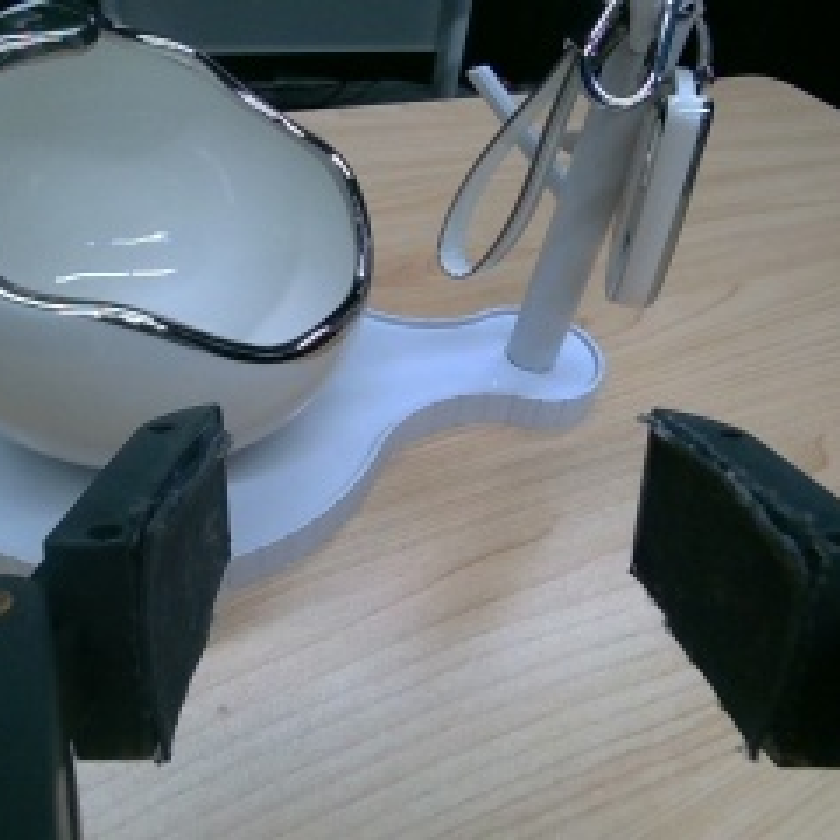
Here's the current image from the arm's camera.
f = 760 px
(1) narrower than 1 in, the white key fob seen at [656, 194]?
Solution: Yes.
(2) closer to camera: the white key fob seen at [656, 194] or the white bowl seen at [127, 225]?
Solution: The white key fob, I think.
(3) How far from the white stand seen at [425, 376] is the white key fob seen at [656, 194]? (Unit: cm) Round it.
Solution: roughly 11 cm
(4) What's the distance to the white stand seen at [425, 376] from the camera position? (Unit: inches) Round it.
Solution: Around 11 in.
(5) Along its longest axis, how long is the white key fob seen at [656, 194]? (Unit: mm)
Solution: Probably 64 mm.
